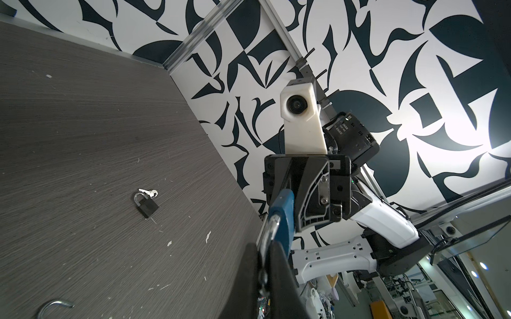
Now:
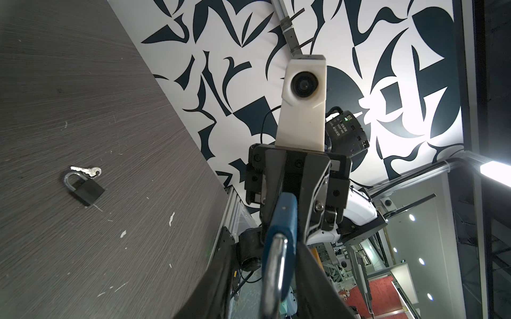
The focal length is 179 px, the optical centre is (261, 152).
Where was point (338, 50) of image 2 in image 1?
[355, 75]
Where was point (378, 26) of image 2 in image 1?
[393, 46]
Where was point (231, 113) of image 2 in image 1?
[261, 144]
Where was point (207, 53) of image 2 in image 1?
[238, 98]
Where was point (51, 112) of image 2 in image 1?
[131, 152]
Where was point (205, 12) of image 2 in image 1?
[235, 67]
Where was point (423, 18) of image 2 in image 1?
[443, 28]
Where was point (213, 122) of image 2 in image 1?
[246, 153]
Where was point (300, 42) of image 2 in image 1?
[315, 75]
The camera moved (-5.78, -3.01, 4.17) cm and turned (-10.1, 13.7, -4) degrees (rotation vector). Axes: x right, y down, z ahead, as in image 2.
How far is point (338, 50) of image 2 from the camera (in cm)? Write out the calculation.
Match in image 1: (355, 75)
Lens distortion: small, but non-square pixels can throw off triangulation
Depth ≈ 59.3 cm
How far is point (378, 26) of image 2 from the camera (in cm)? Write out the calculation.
Match in image 1: (393, 46)
Lens distortion: small, but non-square pixels can throw off triangulation
Depth ≈ 56.7 cm
